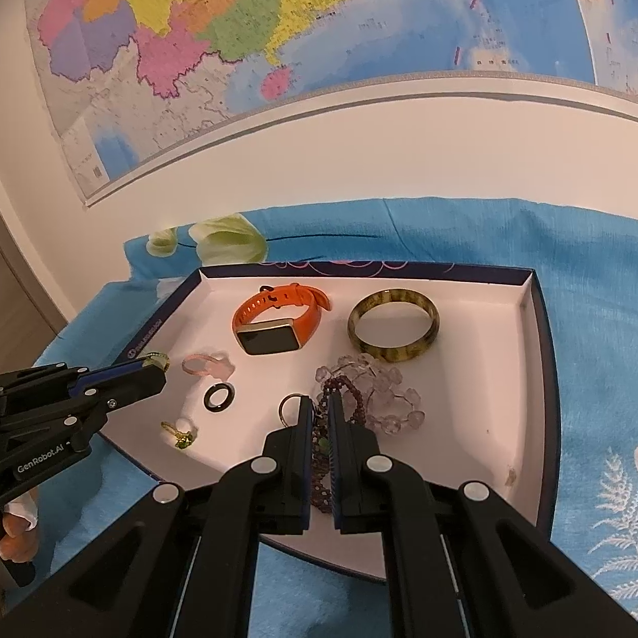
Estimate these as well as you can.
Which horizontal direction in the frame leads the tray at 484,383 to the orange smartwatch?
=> Left
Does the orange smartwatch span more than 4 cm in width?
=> Yes
